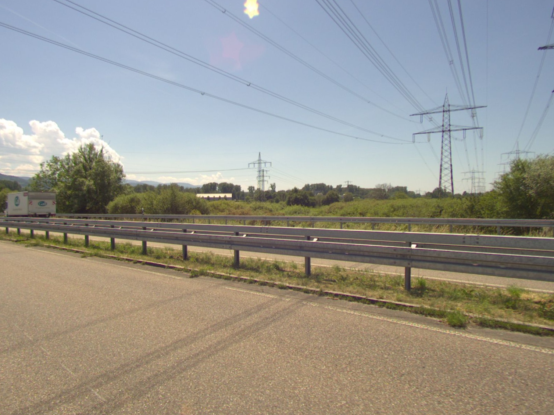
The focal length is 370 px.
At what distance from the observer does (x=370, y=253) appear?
6280mm

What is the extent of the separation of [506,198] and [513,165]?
280 cm

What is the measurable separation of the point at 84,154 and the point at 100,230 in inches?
2298

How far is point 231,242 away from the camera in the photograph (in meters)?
8.35

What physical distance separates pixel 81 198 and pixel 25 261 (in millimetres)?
54881

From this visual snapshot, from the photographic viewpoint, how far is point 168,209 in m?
48.4

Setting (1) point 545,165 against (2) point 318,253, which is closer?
(2) point 318,253

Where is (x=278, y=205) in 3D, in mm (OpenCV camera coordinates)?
(181, -436, 66654)

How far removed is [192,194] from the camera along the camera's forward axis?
57.4 m

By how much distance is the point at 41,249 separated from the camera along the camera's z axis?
12923mm

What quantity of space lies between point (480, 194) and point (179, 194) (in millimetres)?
35428

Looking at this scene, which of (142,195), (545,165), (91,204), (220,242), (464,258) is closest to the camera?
(464,258)

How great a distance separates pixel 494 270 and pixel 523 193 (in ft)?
107

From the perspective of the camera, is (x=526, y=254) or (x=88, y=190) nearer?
(x=526, y=254)

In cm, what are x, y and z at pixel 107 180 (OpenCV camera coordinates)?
(-2918, -449, 6099)

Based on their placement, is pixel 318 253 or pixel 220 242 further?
pixel 220 242

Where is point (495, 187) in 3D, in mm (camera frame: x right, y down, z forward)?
(18685, -1705, 32835)

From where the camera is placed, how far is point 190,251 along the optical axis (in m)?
11.1

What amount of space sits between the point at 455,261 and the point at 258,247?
3.75m

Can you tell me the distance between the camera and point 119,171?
6256 centimetres

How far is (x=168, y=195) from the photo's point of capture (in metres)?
48.9

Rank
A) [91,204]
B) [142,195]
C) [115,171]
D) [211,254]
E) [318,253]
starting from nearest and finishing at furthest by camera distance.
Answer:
[318,253], [211,254], [142,195], [91,204], [115,171]

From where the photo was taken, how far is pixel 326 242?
755cm
